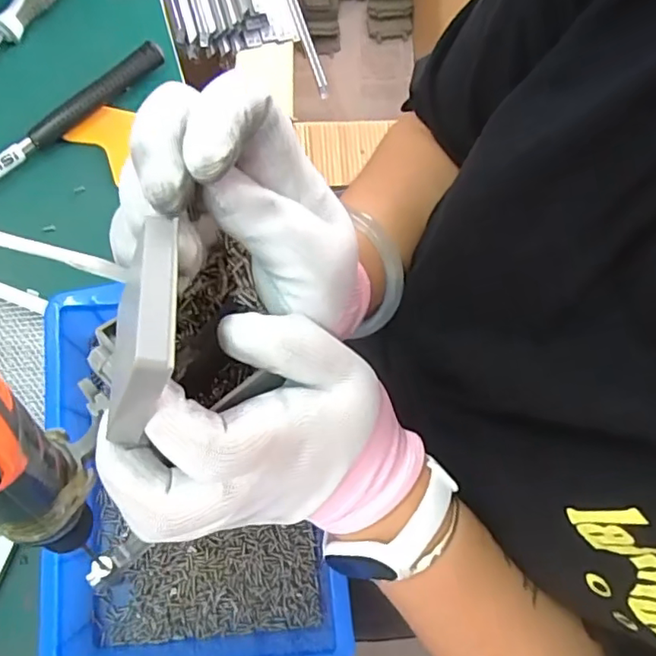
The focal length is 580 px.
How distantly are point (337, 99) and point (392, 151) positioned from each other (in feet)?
2.759

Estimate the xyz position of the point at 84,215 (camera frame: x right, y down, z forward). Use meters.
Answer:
(-0.201, -0.092, 0.465)

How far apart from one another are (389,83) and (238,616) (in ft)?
3.446

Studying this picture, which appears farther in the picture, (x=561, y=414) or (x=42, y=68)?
(x=42, y=68)

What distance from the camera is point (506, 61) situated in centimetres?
28.6

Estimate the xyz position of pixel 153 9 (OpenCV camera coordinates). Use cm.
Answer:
(-17.7, -31.7, 58.8)

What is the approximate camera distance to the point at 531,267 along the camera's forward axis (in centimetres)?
25.9

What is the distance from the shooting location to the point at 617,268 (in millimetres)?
237

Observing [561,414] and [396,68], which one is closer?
[561,414]

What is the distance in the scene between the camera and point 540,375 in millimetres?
259

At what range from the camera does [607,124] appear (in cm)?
22.6

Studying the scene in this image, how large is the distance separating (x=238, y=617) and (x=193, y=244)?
0.286 m

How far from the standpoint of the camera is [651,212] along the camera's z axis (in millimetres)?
227

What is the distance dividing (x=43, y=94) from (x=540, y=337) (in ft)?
1.589

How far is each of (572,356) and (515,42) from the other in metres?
0.144

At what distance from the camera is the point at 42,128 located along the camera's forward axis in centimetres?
46.2

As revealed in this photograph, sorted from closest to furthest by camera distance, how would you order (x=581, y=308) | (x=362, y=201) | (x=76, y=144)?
(x=581, y=308)
(x=362, y=201)
(x=76, y=144)

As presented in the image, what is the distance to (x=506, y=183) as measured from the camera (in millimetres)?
257

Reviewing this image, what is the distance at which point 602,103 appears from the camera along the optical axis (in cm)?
22.4

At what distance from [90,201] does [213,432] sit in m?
0.351

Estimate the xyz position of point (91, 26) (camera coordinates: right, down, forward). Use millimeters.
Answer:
(-221, -279, 539)

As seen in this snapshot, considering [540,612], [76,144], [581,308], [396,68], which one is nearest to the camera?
[581,308]
